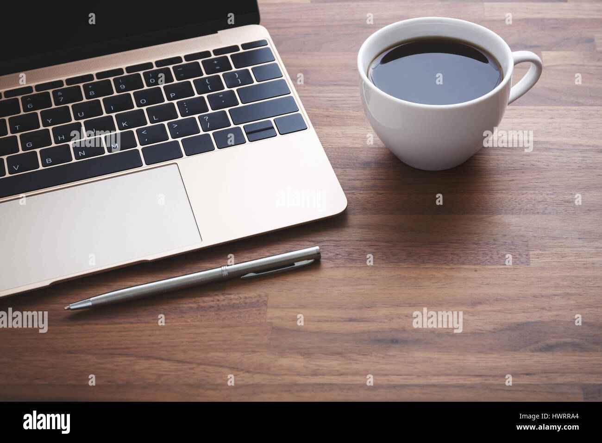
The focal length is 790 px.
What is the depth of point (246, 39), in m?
0.540
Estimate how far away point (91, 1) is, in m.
0.515
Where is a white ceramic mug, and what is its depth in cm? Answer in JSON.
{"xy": [441, 122], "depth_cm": 42.8}
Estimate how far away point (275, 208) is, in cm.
45.6
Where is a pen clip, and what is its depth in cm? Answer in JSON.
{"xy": [279, 268], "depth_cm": 44.5}
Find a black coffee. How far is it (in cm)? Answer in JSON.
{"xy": [435, 72], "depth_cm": 46.2}
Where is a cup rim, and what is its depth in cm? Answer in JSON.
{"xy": [431, 106], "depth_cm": 42.1}
